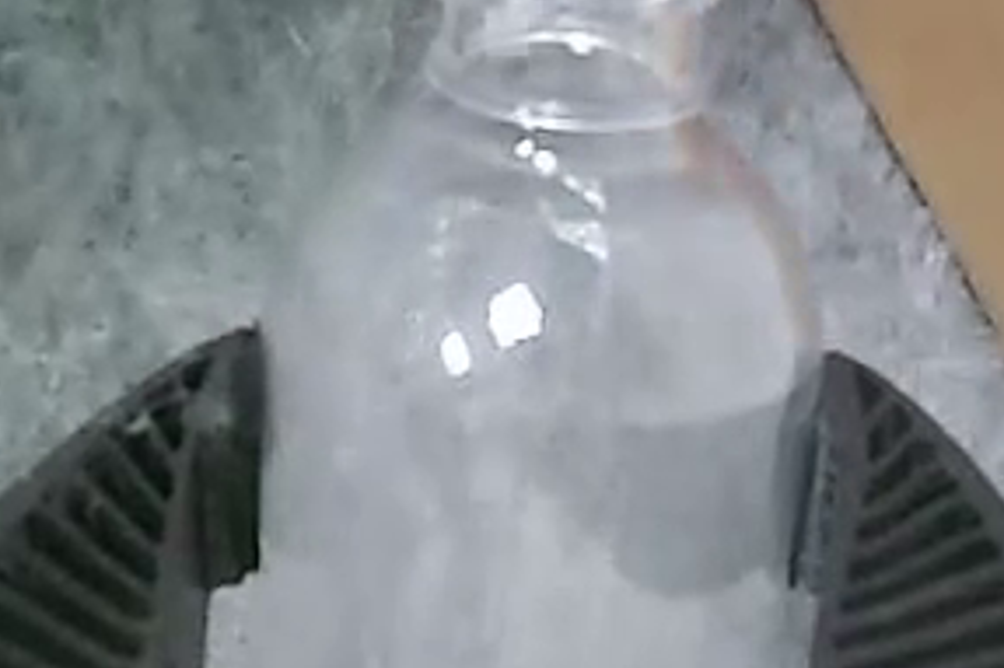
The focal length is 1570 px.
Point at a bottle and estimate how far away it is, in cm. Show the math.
Location: (536, 330)
Edges: (272, 424), (807, 450)
Span in pixels = √((807 − 272)² + (450 − 424)²) = 536 px
Real span ≈ 4.4 cm
Depth = focal length × real span / span in pixels = 1570 × 4.4 / 536 = 12.9 cm
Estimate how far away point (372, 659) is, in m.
0.130
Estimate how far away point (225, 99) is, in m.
0.184
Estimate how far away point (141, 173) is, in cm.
17.9
